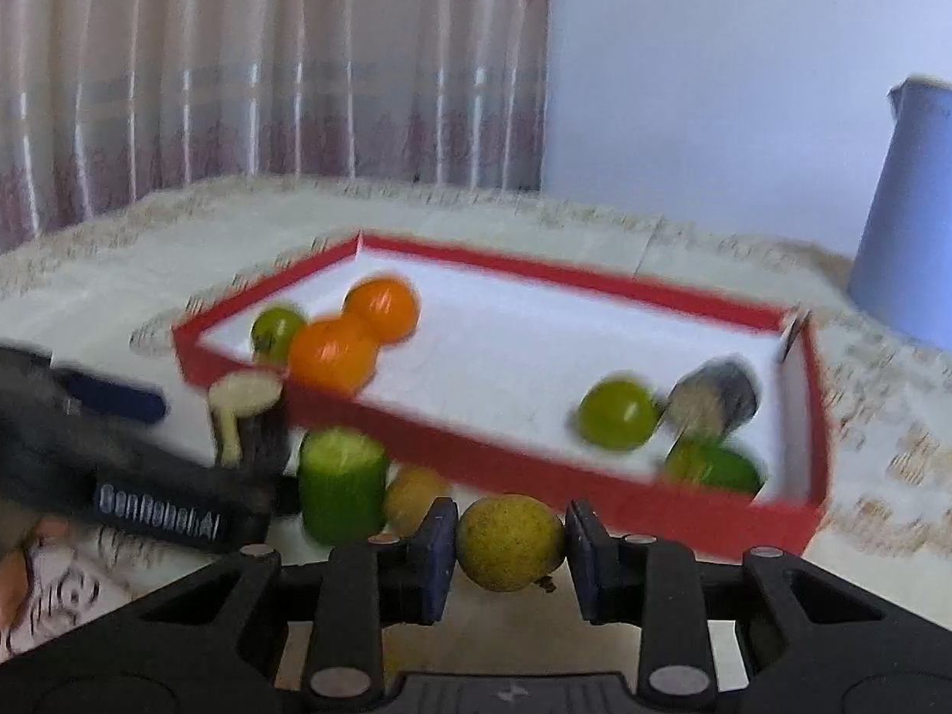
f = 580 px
From where the camera stands, is the red tray or the green tomato located at (616, 415) closer?
A. the green tomato
B. the red tray
A.

How much is the width of the green tomato located at (616, 415)?
A. 3.4 cm
B. 5.0 cm
A.

